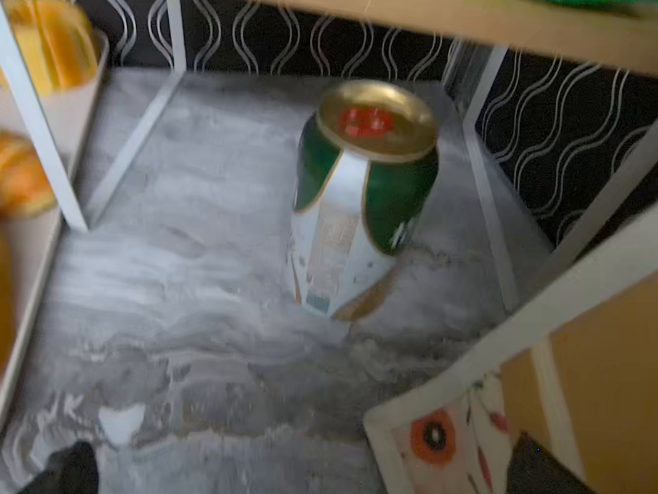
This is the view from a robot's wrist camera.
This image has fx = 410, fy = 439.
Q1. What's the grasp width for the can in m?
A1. 0.059m

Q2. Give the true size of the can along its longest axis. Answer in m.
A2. 0.111m

